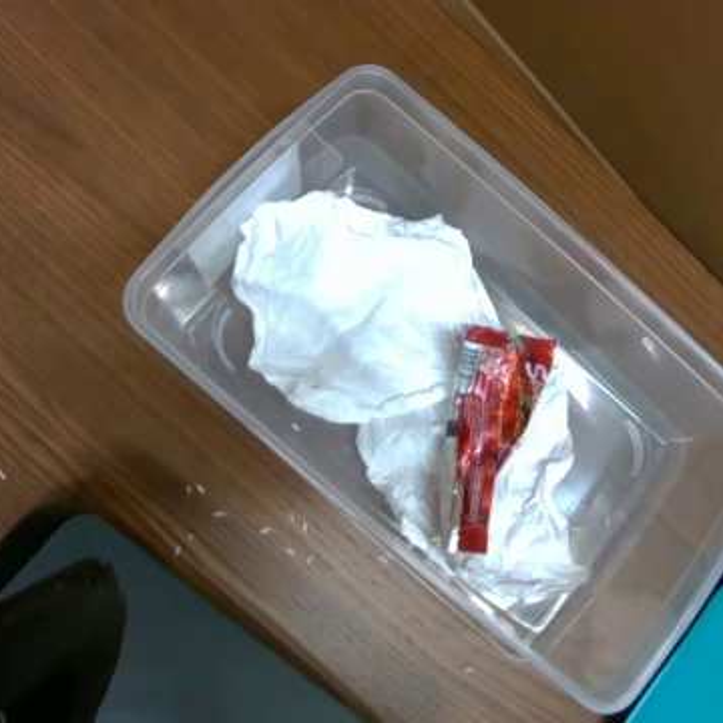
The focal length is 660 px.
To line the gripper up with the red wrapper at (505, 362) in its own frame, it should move 4.0 centimetres to the right and 10.3 centimetres down.
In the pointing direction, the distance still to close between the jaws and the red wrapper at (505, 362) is 28.8 centimetres.
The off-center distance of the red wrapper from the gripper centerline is 4.0 centimetres to the right.
